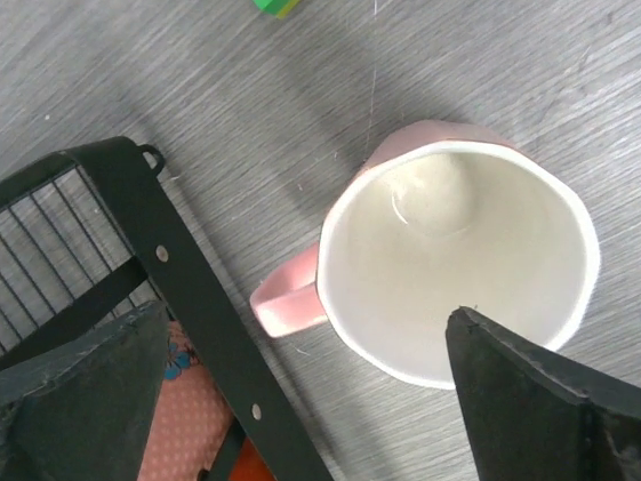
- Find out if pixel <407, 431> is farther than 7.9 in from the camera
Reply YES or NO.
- YES
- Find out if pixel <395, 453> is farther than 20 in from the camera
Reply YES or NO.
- NO
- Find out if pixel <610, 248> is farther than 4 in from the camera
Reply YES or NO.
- YES
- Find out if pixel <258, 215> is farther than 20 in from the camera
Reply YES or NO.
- NO
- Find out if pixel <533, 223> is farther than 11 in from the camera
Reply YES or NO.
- NO
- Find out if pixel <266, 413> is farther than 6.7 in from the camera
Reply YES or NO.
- YES
